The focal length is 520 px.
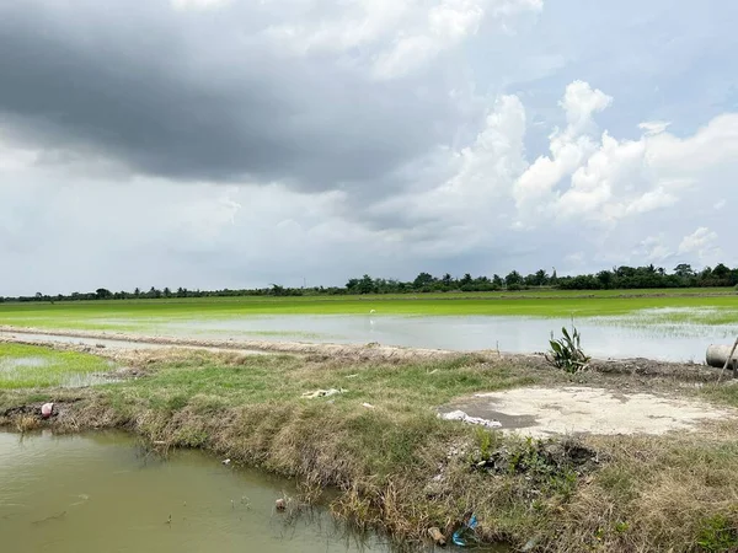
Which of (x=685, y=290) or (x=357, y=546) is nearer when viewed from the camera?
(x=357, y=546)

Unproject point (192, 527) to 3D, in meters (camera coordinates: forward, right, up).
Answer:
(6.49, -2.19, -3.12)

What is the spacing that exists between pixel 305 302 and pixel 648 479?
216ft

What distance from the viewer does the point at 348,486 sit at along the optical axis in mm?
7227

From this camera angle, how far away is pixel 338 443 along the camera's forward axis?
7766 millimetres

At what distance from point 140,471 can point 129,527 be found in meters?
2.02

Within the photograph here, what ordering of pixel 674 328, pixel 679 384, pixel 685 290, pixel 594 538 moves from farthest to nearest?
1. pixel 685 290
2. pixel 674 328
3. pixel 679 384
4. pixel 594 538

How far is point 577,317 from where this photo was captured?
1342 inches

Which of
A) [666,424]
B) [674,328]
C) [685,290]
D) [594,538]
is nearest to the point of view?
[594,538]

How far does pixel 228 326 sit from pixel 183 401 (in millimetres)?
25666

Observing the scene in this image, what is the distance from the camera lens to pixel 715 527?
4.86 m

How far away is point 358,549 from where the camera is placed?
5.99m

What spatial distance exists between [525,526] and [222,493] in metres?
4.25

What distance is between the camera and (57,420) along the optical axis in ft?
36.4

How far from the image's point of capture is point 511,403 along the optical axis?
32.7ft

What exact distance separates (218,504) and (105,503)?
1.58 meters

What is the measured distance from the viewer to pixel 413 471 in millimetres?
6859

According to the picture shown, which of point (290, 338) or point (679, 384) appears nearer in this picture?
point (679, 384)

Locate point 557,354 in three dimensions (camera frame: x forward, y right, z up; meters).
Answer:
(14.21, 5.14, -2.13)

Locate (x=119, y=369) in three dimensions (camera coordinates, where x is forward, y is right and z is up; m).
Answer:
(17.53, -8.36, -3.12)

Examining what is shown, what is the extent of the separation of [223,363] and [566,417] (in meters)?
11.9

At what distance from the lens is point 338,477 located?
7375 mm

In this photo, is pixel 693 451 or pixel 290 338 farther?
pixel 290 338
